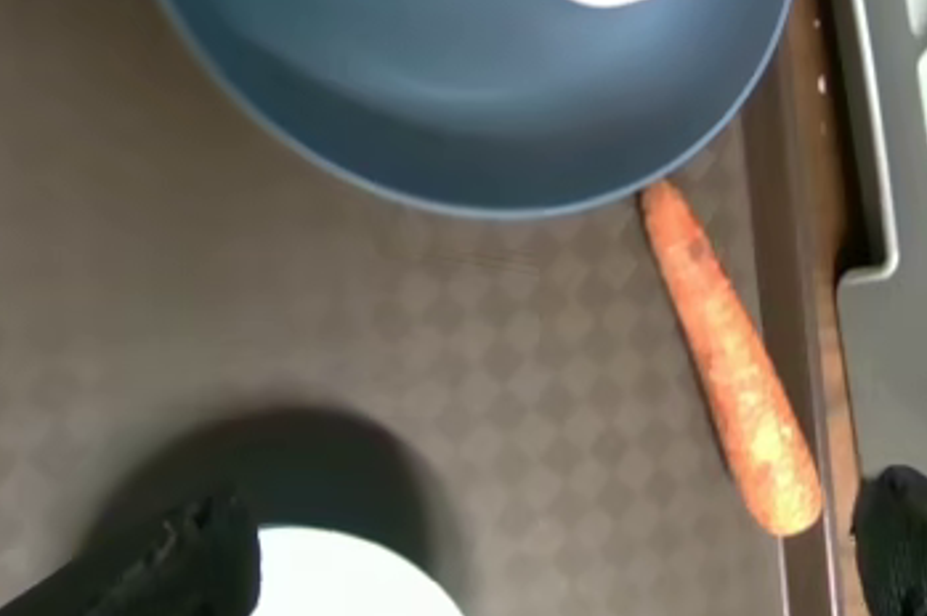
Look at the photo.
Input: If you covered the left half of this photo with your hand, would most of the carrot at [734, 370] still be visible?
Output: yes
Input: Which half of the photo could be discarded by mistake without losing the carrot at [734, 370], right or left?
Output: left
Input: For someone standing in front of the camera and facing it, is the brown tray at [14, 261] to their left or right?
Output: right
